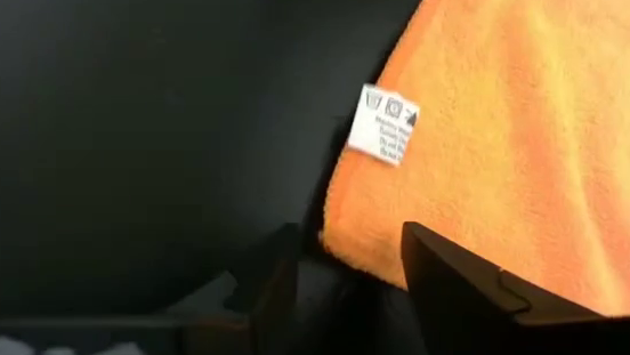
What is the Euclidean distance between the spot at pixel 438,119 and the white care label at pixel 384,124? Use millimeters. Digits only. 25
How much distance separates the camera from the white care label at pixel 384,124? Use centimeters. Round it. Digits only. 12
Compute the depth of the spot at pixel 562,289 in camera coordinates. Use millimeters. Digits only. 125
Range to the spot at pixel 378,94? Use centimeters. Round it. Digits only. 12
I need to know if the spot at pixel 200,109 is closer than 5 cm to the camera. no
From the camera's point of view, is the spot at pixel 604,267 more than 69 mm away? yes
